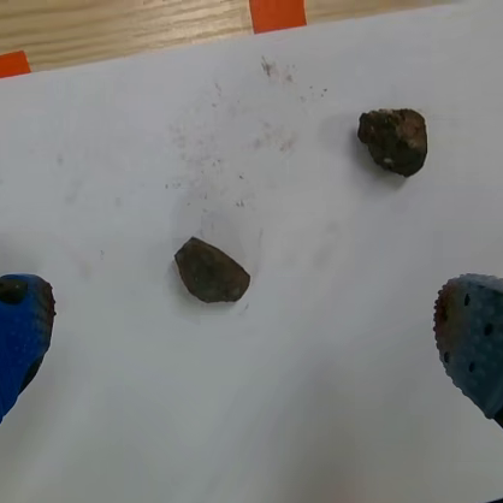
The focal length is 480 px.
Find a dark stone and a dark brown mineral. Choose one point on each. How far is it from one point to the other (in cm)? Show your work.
Dark stone: at (213, 277), depth: about 16.8 cm
Dark brown mineral: at (395, 138), depth: about 16.4 cm
Difference in the image plane: about 8.0 cm
Depth difference = 16.8 - 16.4 = 0.4 cm
Distance = sqrt(difference in the image plane^2 + depth difference^2) = sqrt(8.0^2 + 0.4^2) = 8.0 cm
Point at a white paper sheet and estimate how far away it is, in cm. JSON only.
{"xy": [185, 438], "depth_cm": 19.2}
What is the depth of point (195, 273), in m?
0.167
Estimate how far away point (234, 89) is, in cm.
17.5
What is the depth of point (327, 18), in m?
0.175
